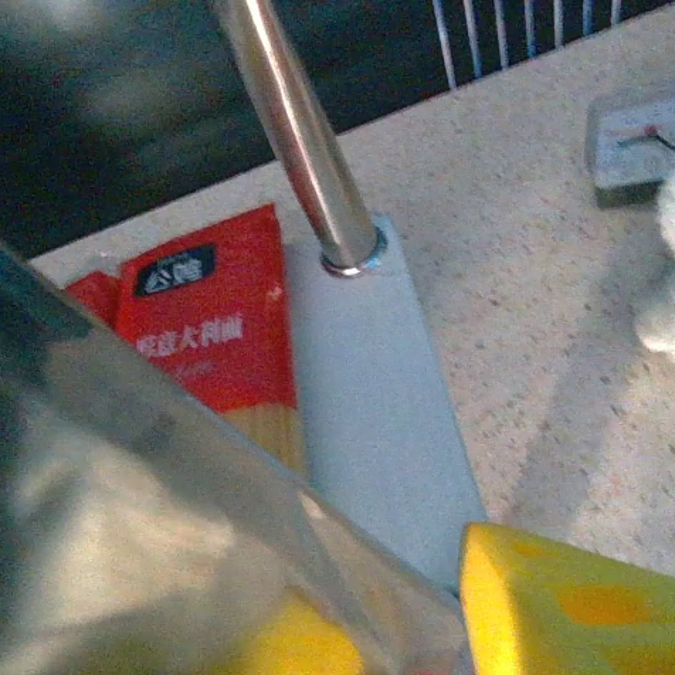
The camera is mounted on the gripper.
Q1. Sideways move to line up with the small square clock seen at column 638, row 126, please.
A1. 15.5 centimeters right

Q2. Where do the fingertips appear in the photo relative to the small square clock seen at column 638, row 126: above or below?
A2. Below

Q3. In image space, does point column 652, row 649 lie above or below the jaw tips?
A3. Below

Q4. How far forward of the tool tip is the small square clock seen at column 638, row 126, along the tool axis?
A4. About 23.8 centimeters

